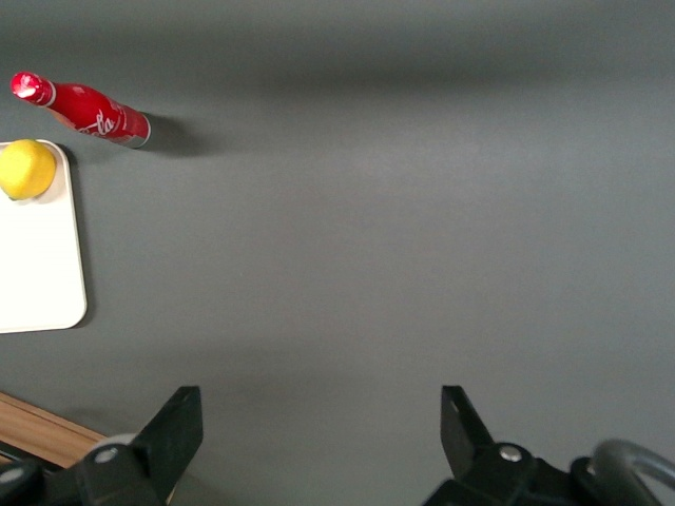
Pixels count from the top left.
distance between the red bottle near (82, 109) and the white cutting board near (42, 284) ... 288 mm.
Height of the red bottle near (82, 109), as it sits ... 178 mm.
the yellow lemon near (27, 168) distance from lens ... 528 mm.
